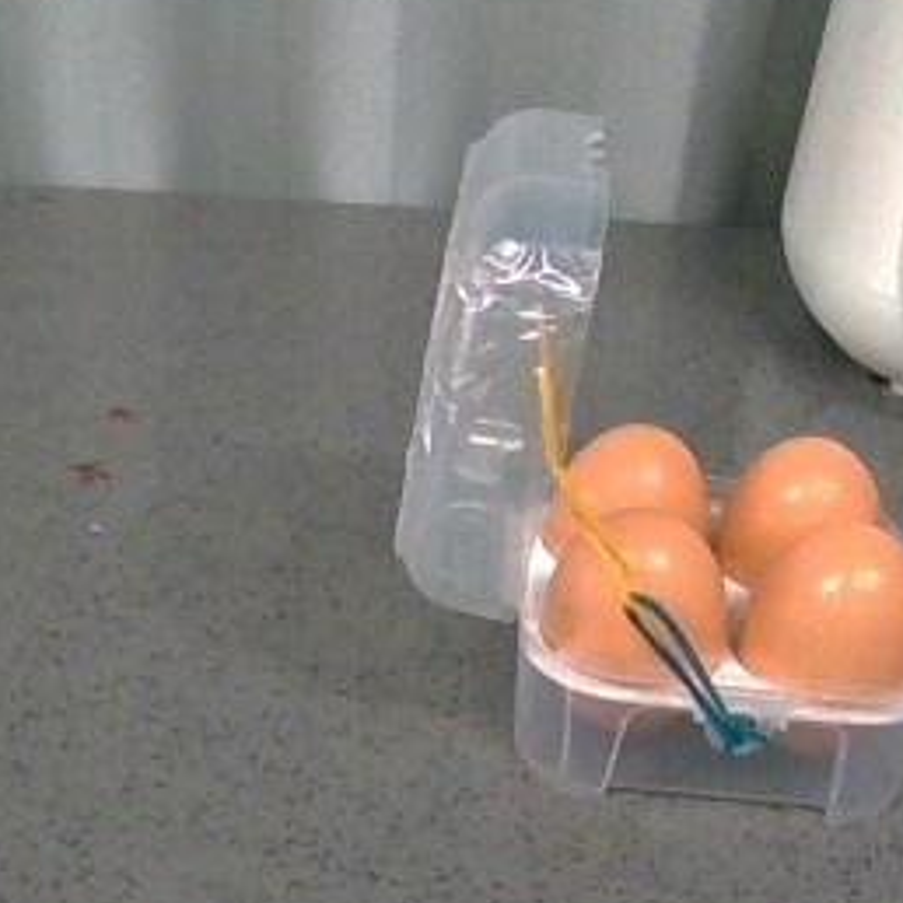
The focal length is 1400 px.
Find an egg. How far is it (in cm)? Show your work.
Pixel: (838, 610)
Edges: (828, 689), (841, 525)
Apparent size = √((841 - 828)² + (689 - 525)²) = 165 px
Real size ≈ 3.8 cm
Depth = focal length × real size / apparent size = 1400 × 3.8 / 165 = 32.2 cm
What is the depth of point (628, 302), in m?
0.640
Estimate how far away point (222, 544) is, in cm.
42.5
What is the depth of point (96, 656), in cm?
37.2
